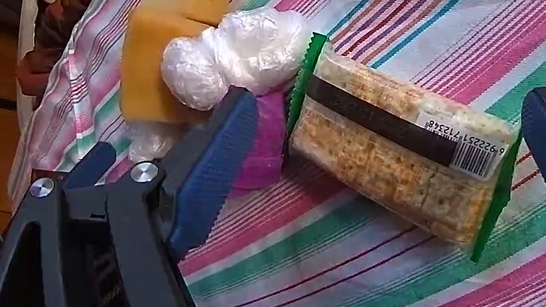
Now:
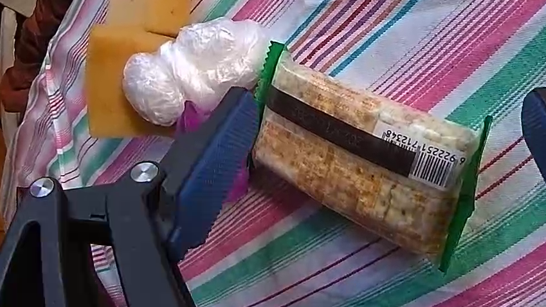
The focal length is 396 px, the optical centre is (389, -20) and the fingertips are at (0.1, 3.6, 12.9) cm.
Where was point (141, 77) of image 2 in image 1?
[181, 61]
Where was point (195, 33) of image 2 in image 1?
[238, 20]
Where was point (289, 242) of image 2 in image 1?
[318, 230]
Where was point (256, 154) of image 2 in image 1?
[294, 141]
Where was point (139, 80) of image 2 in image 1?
[179, 63]
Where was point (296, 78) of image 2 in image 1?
[339, 69]
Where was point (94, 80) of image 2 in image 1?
[130, 62]
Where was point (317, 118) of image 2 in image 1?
[359, 107]
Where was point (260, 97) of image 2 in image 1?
[300, 86]
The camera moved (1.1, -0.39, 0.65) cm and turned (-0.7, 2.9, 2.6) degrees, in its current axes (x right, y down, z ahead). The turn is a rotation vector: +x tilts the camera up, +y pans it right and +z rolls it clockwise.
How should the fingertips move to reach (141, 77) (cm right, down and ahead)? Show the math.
Match in image 1: (181, 61)
Lens distortion: too large to triangulate
Estimated depth ≈ 15.1 cm
Right of the camera ≈ -11.3 cm
Down from the camera ≈ 4.4 cm
Offset = (right, down, depth) - fingertips = (-11.3, 4.4, 15.1) - (0.1, 3.6, 12.9) = (-11.4, 0.8, 2.2) cm
Between the fingers? no
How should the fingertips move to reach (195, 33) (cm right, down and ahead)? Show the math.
Match in image 1: (238, 20)
Lens distortion: too large to triangulate
Estimated depth ≈ 16.6 cm
Right of the camera ≈ -9.0 cm
Down from the camera ≈ 2.5 cm
Offset = (right, down, depth) - fingertips = (-9.0, 2.5, 16.6) - (0.1, 3.6, 12.9) = (-9.1, -1.1, 3.7) cm
Between the fingers? no
